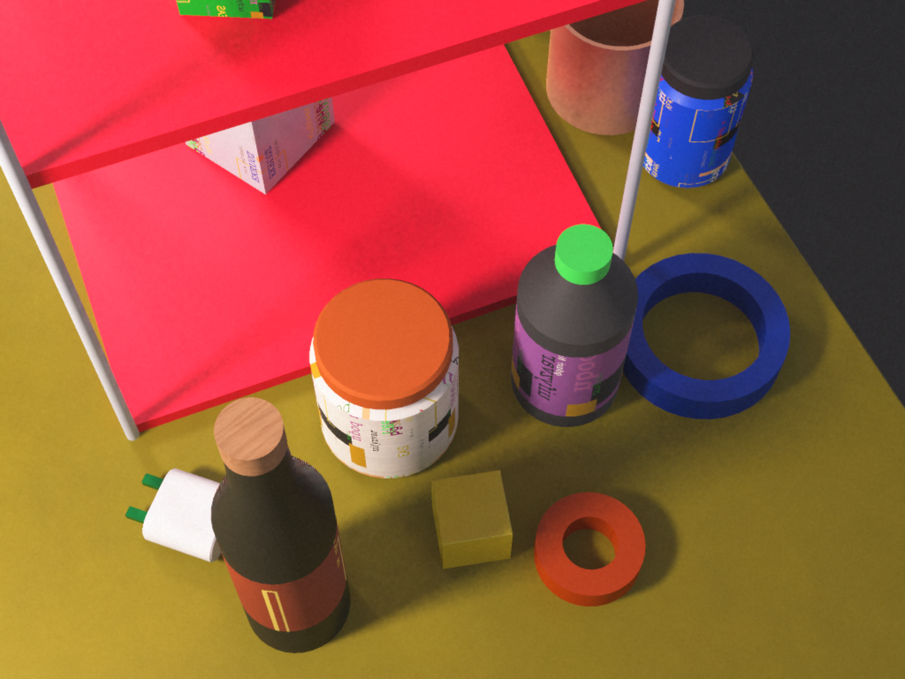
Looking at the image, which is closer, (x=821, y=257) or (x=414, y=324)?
(x=414, y=324)

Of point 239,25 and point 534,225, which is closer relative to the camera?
point 239,25

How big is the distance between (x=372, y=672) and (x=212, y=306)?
25.4 cm

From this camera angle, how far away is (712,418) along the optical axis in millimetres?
881

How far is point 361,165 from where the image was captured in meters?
0.961

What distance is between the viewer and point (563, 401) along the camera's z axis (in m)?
0.850

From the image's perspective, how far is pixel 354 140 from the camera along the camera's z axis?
0.971 meters

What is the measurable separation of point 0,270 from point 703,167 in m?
0.460

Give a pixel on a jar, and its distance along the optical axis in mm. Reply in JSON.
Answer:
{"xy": [385, 377], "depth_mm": 778}

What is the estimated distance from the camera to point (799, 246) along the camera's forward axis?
2.039 meters

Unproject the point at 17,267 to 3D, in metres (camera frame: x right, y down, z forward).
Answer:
(-0.282, -0.047, 0.934)

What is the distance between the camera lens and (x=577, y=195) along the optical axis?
3.114 ft

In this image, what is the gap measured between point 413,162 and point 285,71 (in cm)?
29.5

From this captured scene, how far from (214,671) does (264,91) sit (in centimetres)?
33.4

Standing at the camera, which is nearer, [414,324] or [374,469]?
[414,324]

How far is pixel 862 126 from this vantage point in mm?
2141

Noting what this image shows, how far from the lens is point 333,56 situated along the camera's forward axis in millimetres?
676

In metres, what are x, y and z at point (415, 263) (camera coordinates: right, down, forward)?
(-0.023, -0.049, 0.924)
